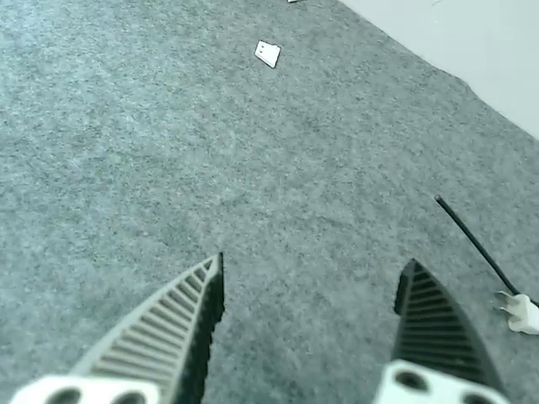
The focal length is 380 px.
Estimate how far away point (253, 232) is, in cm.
20.1
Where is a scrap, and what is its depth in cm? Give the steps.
Pixel: (267, 55)
Opposite edges: (255, 49), (278, 58)
Apparent span = √((278 - 255)² + (58 - 49)²) = 25 px
Physical span ≈ 1.7 cm
Depth = focal length · physical span / apparent span = 380 · 1.7 / 25 = 25.8 cm
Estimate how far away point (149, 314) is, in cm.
9.6
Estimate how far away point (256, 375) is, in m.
0.166
